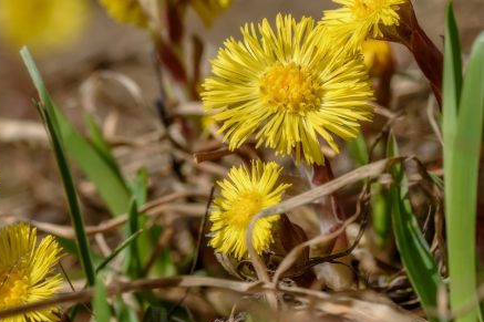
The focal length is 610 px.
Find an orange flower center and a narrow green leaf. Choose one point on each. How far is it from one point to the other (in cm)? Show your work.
Orange flower center: at (288, 87), depth: about 9.1 cm
Narrow green leaf: at (63, 166), depth: about 9.4 cm
Difference across the image: about 3.6 cm
Depth difference = 9.4 - 9.1 = 0.3 cm
Distance = sqrt(difference across the image^2 + depth difference^2) = sqrt(3.6^2 + 0.3^2) = 3.6 cm
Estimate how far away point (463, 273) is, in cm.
7.8
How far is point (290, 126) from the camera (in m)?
0.089
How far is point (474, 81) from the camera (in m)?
0.076
